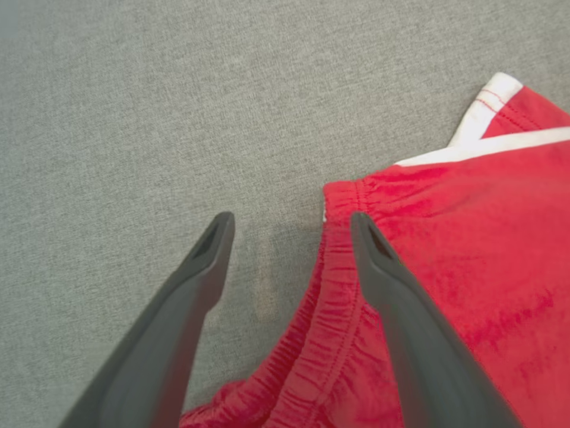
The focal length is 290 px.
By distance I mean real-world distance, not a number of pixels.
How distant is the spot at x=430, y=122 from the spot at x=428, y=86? around 2.1cm
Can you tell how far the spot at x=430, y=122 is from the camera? around 15.5cm
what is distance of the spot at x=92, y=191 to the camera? around 16.8cm
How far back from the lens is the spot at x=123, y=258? around 16.4cm
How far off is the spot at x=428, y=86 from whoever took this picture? around 15.7cm
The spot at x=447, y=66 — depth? around 15.7cm
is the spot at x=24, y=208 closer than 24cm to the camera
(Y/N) Y
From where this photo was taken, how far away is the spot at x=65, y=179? around 17.1cm
